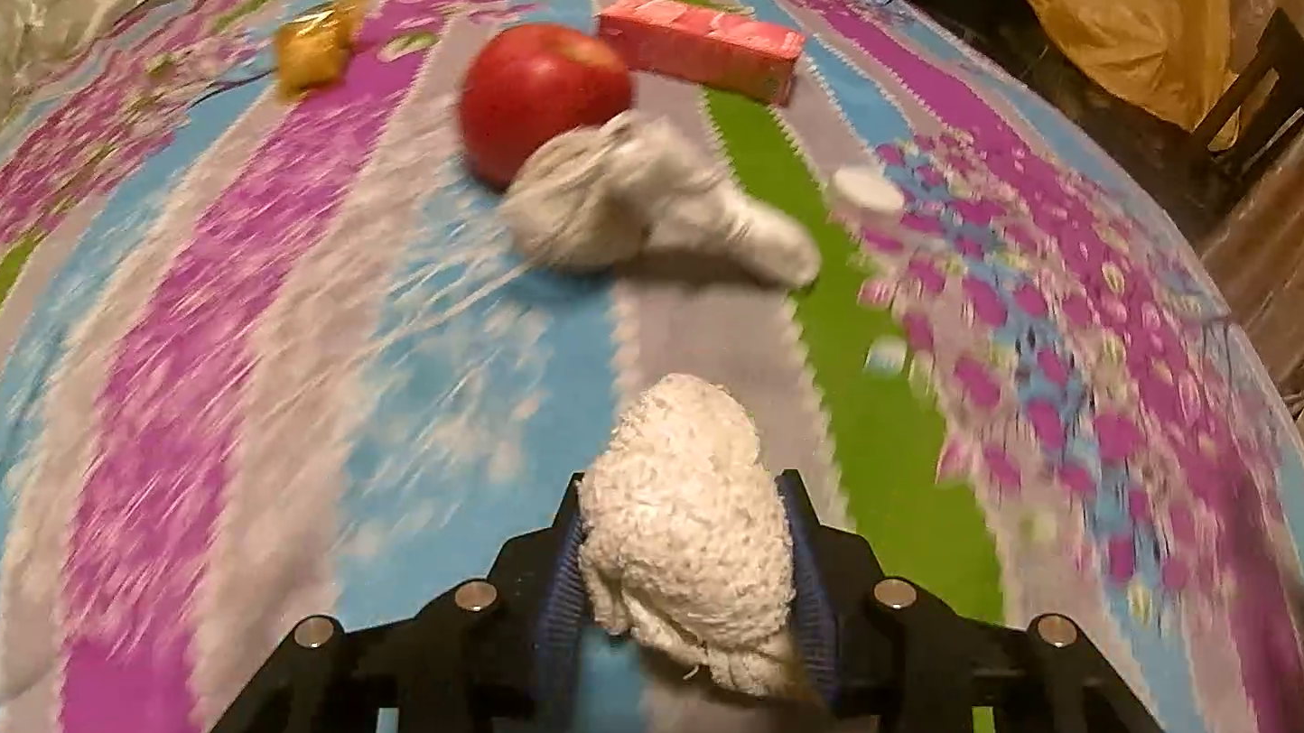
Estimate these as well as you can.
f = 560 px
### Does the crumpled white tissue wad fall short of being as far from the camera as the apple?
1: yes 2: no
1: yes

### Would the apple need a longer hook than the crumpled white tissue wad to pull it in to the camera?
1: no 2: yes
2: yes

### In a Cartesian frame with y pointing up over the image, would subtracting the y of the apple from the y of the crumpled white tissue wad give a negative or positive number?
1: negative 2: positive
1: negative

